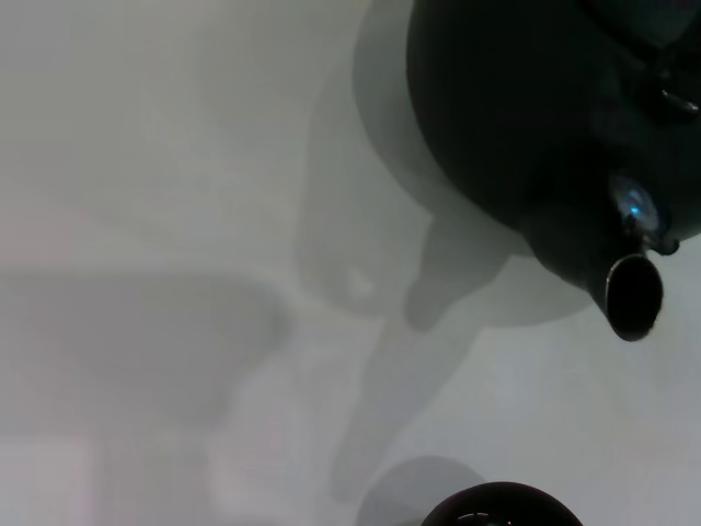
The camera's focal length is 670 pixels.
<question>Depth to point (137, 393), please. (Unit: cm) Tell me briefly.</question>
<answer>It's 21.1 cm away.</answer>
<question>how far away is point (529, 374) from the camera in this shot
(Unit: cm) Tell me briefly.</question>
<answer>Maybe 23.3 cm.</answer>
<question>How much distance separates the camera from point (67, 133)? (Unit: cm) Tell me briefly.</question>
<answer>It's 23.6 cm away.</answer>
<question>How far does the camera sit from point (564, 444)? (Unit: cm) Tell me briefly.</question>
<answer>I'd estimate 22.6 cm.</answer>
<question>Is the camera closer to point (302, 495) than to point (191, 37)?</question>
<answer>yes</answer>
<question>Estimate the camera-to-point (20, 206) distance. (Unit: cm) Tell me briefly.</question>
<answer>Roughly 22.5 cm from the viewpoint.</answer>
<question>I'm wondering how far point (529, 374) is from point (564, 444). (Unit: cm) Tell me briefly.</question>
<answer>It comes to 2.5 cm.</answer>
